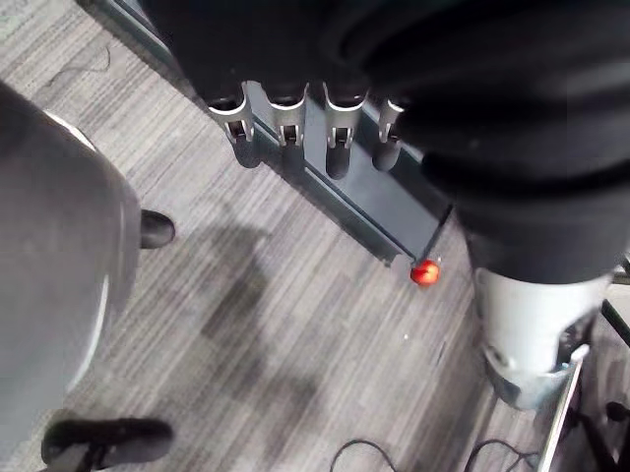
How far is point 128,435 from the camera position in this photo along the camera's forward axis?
488 millimetres

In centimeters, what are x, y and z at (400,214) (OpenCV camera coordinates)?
(14.2, -5.5, 55.4)

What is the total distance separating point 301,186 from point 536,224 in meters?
0.580

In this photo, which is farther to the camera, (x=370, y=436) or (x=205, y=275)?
(x=370, y=436)

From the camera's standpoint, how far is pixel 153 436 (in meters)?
0.503

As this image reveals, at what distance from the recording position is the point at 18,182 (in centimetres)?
15.1

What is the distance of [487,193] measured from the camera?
70 millimetres

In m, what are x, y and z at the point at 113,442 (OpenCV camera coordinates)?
(-0.333, 0.313, 0.472)

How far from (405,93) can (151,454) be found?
652 mm

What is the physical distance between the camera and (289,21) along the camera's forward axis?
0.211 ft

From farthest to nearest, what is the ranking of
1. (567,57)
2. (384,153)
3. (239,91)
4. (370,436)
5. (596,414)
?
1. (596,414)
2. (370,436)
3. (384,153)
4. (239,91)
5. (567,57)

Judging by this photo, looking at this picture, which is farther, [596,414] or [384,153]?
[596,414]

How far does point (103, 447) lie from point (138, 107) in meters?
0.566

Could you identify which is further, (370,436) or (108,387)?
(370,436)

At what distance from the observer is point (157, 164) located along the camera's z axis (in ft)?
1.788

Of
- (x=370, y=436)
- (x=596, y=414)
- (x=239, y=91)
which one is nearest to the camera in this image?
(x=239, y=91)

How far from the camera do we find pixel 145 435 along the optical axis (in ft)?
1.630

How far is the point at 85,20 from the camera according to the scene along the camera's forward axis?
509 mm

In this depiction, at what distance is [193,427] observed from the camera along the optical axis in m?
0.544

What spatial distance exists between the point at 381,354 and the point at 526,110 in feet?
2.271

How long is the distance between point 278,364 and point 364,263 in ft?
0.925

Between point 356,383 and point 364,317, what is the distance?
143 millimetres

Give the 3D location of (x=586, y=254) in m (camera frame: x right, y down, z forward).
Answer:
(0.066, 0.002, 0.076)
